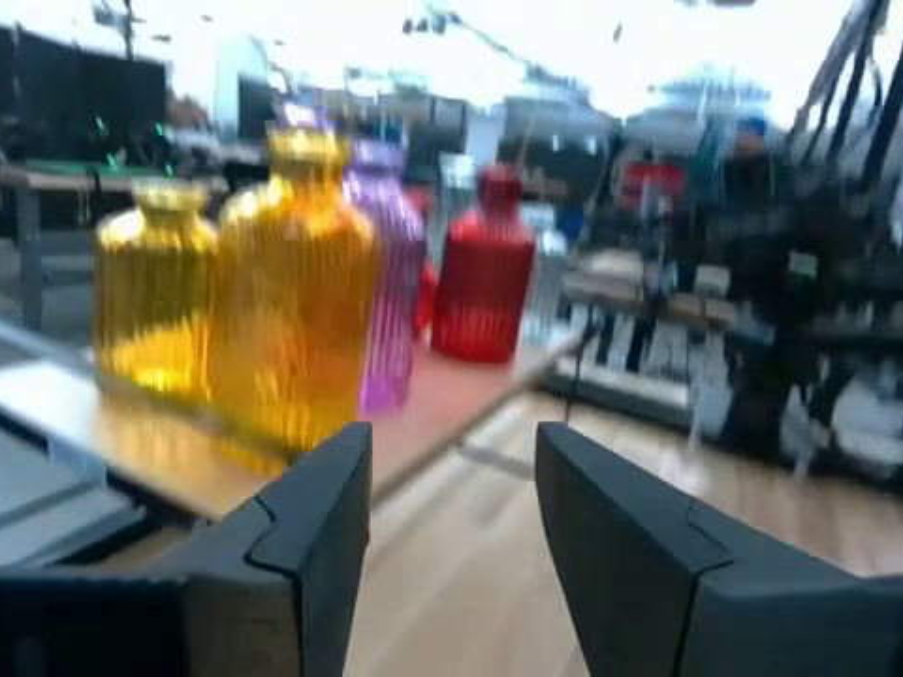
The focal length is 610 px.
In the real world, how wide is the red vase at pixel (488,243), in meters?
0.055 meters
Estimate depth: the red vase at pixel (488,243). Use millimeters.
376 millimeters
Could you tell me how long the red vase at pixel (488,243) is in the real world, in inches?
4.9 inches
